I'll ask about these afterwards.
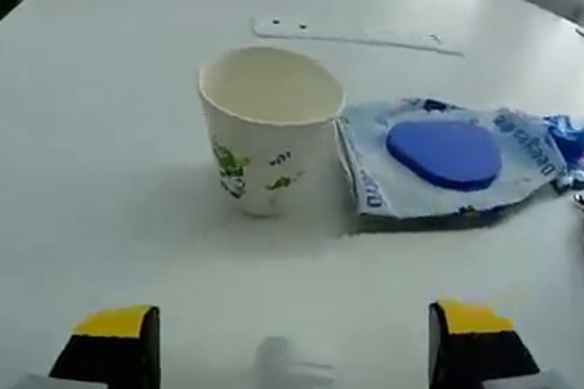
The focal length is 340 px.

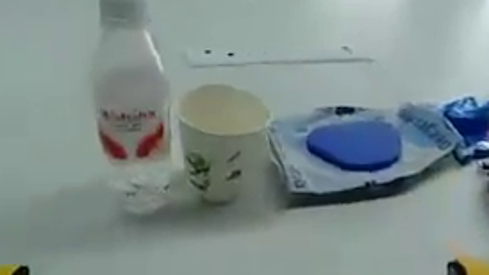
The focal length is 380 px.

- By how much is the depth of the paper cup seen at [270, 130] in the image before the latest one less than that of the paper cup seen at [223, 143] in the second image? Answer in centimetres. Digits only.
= 12.5
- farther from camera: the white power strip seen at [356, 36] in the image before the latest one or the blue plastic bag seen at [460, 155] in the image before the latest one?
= white power strip
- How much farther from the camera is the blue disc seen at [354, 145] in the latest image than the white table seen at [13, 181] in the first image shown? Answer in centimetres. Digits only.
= 18.0
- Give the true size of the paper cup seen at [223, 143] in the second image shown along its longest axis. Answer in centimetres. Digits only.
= 9.9
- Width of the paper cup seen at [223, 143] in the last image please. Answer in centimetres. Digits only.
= 6.4
